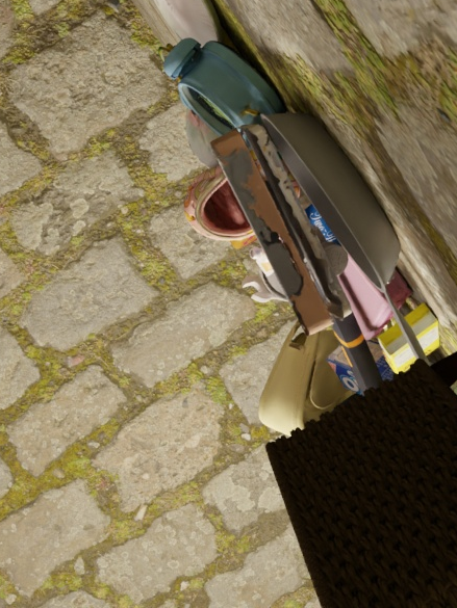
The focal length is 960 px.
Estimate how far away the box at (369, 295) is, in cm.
111.0
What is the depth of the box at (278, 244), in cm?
95.0
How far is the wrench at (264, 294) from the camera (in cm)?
148.0
